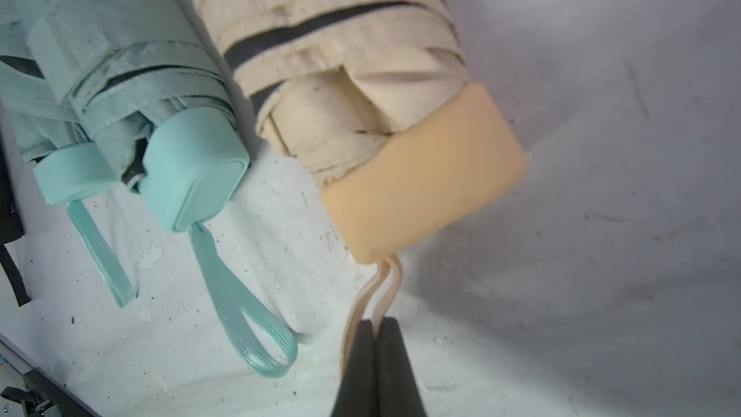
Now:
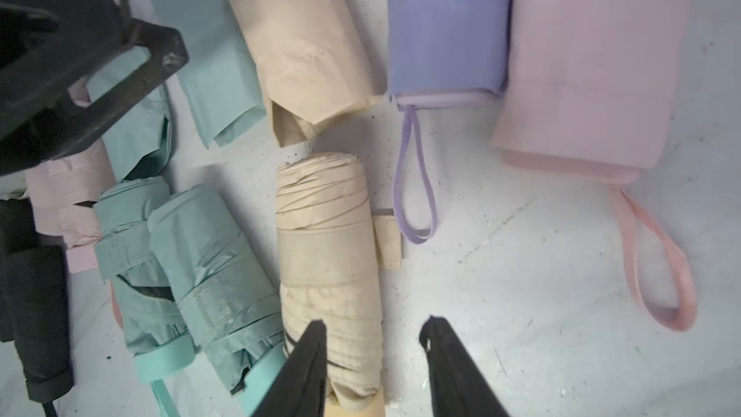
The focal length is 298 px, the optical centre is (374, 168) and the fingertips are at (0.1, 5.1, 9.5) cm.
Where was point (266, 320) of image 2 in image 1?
[179, 72]
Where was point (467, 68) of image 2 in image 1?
out of view
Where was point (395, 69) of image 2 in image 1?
out of view
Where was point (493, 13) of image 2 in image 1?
out of view
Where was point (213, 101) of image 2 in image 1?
out of view
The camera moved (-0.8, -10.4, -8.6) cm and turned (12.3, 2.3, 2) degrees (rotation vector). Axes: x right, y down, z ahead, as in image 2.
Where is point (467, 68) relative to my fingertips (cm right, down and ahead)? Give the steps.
Match in image 1: out of view, so can't triangulate
Depth ~ 13.5 cm
Right of the camera ~ 4.2 cm
Down from the camera ~ -4.2 cm
Offset = (right, down, depth) - fingertips = (4.2, -4.2, 13.5) - (0.1, 5.1, 9.5) = (4.1, -9.3, 4.0) cm
Between the fingers? no
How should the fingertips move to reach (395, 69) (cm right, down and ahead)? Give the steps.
Match in image 1: out of view, so can't triangulate
Depth ~ 14.2 cm
Right of the camera ~ 1.0 cm
Down from the camera ~ -4.4 cm
Offset = (right, down, depth) - fingertips = (1.0, -4.4, 14.2) - (0.1, 5.1, 9.5) = (0.9, -9.5, 4.7) cm
Between the fingers? no
